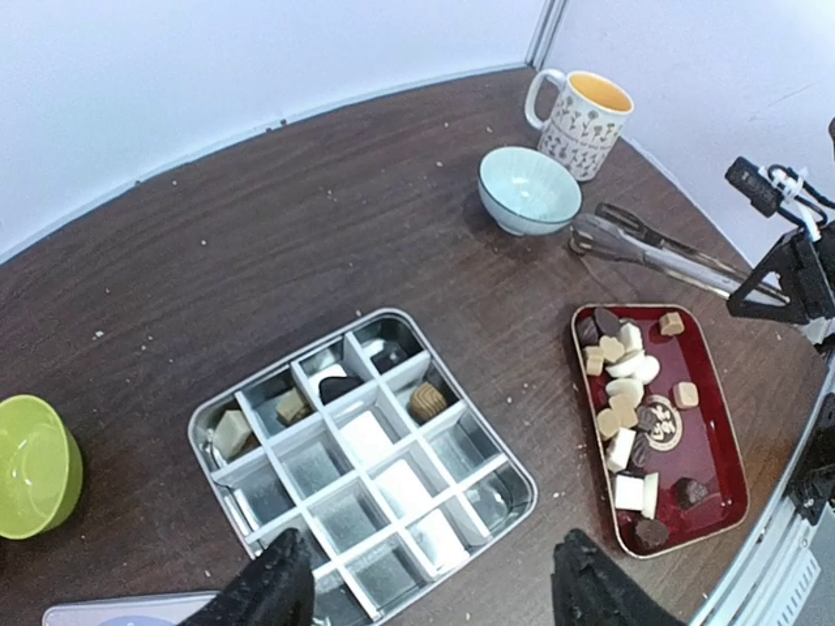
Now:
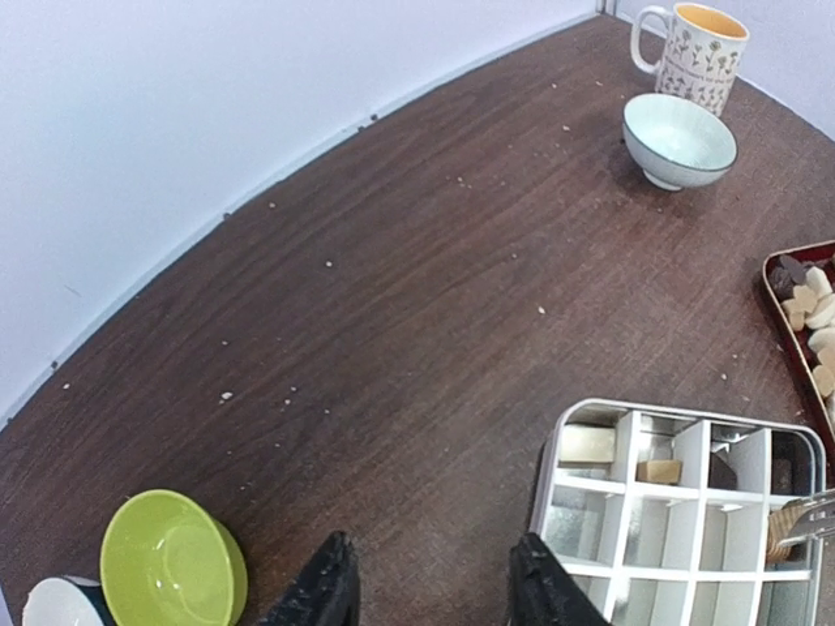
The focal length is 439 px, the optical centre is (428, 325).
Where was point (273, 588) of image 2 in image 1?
[101, 496]
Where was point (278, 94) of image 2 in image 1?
[202, 87]
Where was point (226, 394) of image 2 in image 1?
[99, 333]
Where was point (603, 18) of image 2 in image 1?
[526, 70]
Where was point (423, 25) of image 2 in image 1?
[345, 49]
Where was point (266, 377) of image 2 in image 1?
[132, 325]
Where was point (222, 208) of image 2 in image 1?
[136, 175]
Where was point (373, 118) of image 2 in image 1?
[282, 122]
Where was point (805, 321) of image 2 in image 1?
[605, 368]
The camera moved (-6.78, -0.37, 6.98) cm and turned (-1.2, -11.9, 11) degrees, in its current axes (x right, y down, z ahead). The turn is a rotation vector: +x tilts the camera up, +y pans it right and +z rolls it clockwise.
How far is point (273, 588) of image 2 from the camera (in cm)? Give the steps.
Same point in image 1: (101, 496)
Lens distortion: too large to triangulate
Depth by eye ~ 24.7 cm
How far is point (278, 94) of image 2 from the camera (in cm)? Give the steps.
Same point in image 1: (202, 87)
Lens distortion: too large to triangulate
Depth by eye ~ 38.6 cm
